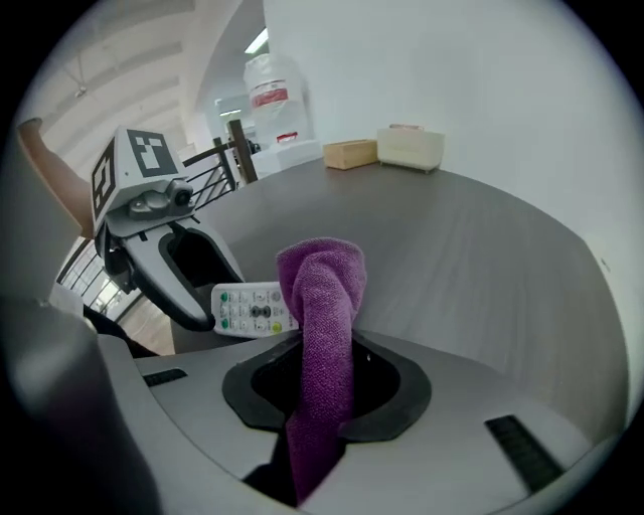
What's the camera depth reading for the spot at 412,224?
21.5 cm
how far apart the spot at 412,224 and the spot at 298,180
38.2 cm
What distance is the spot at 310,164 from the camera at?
61.8 cm
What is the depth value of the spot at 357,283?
10.5 cm
